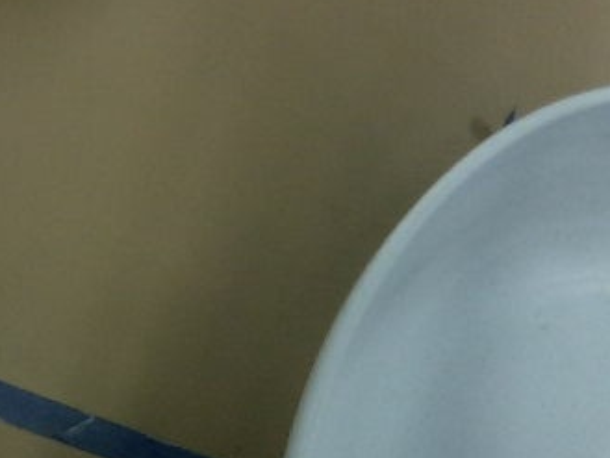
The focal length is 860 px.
How far is the surface at x=533, y=356 to the surface at x=195, y=301?
About 9 cm
Tell me the distance from the camera to the surface at x=551, y=121.
About 20 cm
Distance from the surface at x=401, y=395 to the surface at x=501, y=136?
About 6 cm
In terms of distance from the camera, does the surface at x=401, y=395 exceed the surface at x=223, y=10?
No
How far away does the surface at x=93, y=229 sit from the point where this was shot?
About 23 cm
Need to know the nearer one: the surface at x=501, y=136 or the surface at x=533, y=356.
The surface at x=501, y=136
